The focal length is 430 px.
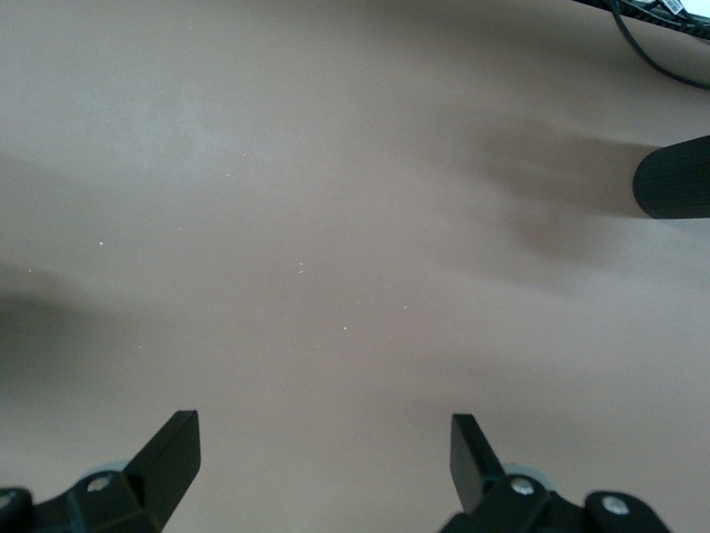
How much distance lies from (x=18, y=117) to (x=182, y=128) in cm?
20.9

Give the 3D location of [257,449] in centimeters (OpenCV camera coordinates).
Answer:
(-13.9, 25.1, 59.4)

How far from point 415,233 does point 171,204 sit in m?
0.32

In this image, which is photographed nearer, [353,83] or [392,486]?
[353,83]

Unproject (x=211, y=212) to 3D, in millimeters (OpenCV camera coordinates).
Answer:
(-192, -73, 561)

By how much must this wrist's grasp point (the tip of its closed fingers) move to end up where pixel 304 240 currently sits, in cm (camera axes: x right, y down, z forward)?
(-5.9, -9.6, 40.4)

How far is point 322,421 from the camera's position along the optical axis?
0.59 metres

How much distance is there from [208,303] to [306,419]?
0.21m

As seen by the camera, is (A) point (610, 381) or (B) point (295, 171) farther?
(A) point (610, 381)

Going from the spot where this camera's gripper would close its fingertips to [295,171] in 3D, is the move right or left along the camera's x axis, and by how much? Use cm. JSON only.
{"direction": "left", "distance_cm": 7.0}

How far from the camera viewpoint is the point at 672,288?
23.01 inches

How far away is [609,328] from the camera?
0.59 meters

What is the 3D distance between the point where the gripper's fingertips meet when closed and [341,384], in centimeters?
43.6

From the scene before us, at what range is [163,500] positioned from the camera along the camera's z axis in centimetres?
12.3

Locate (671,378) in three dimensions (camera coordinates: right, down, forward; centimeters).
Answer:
(44.1, 15.4, 59.7)

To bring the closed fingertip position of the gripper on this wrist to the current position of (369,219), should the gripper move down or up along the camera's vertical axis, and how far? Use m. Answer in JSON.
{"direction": "up", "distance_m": 0.124}

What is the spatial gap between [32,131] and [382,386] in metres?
0.57

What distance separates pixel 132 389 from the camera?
58.2 cm

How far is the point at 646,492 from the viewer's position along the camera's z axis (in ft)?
2.01

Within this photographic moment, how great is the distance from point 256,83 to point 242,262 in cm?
23.1

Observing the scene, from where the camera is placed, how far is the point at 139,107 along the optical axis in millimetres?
547

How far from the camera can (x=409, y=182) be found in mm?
563

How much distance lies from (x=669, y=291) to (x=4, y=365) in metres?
0.91

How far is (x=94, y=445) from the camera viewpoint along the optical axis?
589 mm
